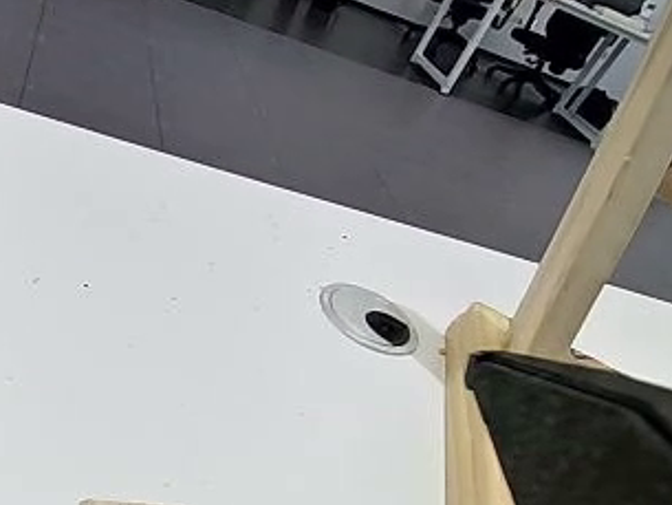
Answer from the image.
Query: Which is further into the scene, the spot at pixel <547, 461> or the spot at pixel <20, 444>?
a: the spot at pixel <20, 444>
b: the spot at pixel <547, 461>
Result: a
Query: Need the farther of the spot at pixel <364, 228> and the spot at pixel <170, 241> from the camera.
a: the spot at pixel <364, 228>
b: the spot at pixel <170, 241>
Result: a
Query: How far is the spot at pixel <76, 375> from where the picture was taken?
a: 424 mm
b: 248 mm
Result: b
Query: In terms of distance from the camera, by what margin does the spot at pixel <556, 316> exceed the spot at pixel <194, 360>?
a: 44 mm
b: 68 mm
Result: b
Query: How far is it from the spot at pixel <20, 444> over to the spot at pixel <76, 375>?
a: 45 mm
b: 85 mm
Result: a
